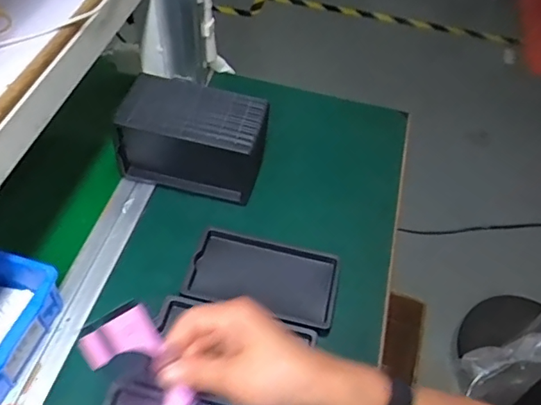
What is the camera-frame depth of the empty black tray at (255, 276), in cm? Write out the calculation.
Opposite edges: (193, 258), (335, 296)
Actual size parallel to the image plane: about 16.2 cm
Apparent size = sqrt((335 - 193)^2 + (296 - 258)^2) = 147 px
Focal length: about 510 px
Distance = focal length * actual size / apparent size = 510 * 16.2 / 147 = 56.2 cm
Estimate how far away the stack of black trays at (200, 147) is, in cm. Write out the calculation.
Opposite edges: (113, 119), (263, 154)
Actual size parallel to the image plane: about 18.5 cm
Apparent size = sqrt((263 - 113)^2 + (154 - 119)^2) = 154 px
Distance = focal length * actual size / apparent size = 510 * 18.5 / 154 = 61.3 cm
